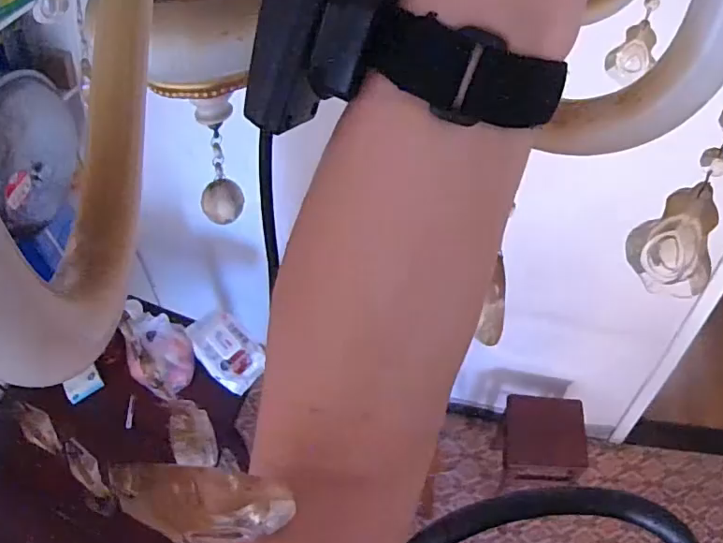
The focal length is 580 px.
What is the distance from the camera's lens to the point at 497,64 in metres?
0.154

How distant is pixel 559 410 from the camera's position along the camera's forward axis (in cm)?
209.1

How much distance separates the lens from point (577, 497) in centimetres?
59.6

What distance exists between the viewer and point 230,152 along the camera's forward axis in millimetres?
488
